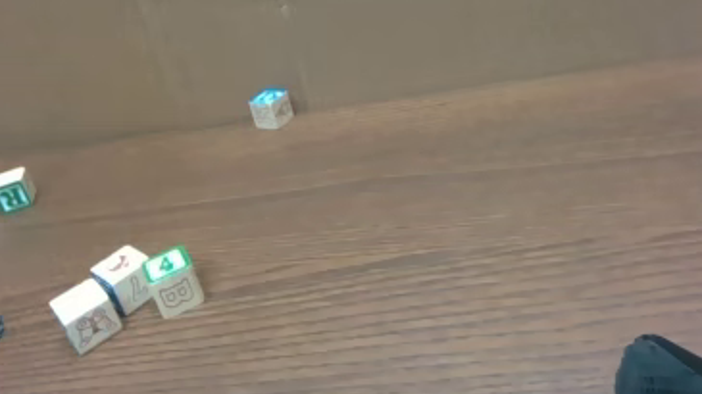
[request] Next, the distance between the spot at pixel (593, 314) and the spot at pixel (564, 112). Give it in inches.
[reply] 9.3in
[request] Next, the distance between the spot at pixel (87, 352) and the spot at pixel (545, 358). Give it in inches.
[reply] 10.7in
[request] Next, the distance between the spot at pixel (152, 164) and the spot at pixel (170, 364). Give it in inches.
[reply] 11.5in
[request] The spot at pixel (593, 314) is how far from the camera (inches)?
[reply] 13.3in
